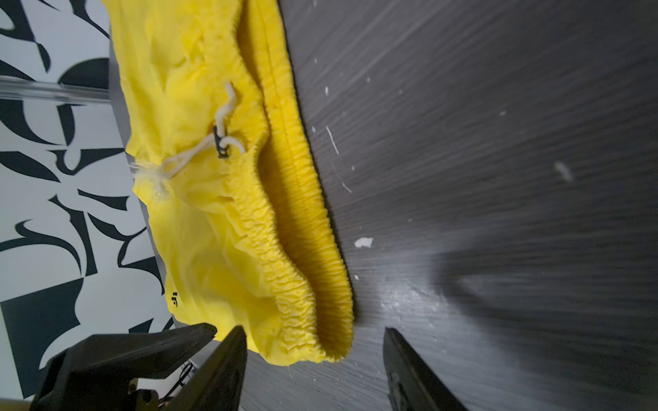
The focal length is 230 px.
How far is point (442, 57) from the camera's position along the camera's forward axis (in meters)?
0.085

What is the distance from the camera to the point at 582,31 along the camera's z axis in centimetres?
6.2

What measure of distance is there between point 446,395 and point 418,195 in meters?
0.066

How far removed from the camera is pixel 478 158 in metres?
0.083

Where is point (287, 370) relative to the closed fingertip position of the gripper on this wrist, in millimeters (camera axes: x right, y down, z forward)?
(-26, 97, 128)

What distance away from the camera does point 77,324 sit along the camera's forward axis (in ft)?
1.903

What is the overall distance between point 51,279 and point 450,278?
85.8cm

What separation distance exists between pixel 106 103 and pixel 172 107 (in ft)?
2.405

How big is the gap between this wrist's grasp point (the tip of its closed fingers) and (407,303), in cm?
5.2

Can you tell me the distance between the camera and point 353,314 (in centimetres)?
14.4

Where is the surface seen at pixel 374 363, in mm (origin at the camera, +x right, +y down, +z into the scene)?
(36, 89, 140)

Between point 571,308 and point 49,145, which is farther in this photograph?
point 49,145

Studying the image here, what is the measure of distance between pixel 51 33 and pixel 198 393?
79.3cm

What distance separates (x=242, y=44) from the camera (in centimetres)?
14.8

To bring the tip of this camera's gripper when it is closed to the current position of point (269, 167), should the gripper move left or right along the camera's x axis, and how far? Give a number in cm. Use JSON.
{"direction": "left", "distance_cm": 3.0}

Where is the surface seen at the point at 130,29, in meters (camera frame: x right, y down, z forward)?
(-0.210, -0.190, 0.262)

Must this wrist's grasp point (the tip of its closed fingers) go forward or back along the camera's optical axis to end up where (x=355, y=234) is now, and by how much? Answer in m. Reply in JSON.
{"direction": "forward", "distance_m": 0.036}

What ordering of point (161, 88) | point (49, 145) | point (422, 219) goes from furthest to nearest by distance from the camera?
1. point (49, 145)
2. point (161, 88)
3. point (422, 219)

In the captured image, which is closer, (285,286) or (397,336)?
(397,336)

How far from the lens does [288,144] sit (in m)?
0.144

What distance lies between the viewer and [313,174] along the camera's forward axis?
0.140 meters

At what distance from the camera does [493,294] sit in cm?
8.8

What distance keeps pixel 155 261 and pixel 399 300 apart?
31.23 inches

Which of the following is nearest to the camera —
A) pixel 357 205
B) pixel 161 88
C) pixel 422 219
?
pixel 422 219

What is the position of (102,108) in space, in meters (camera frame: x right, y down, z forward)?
(-0.638, -0.279, 0.692)

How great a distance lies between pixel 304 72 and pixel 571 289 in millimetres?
143

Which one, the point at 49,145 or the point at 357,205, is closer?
the point at 357,205
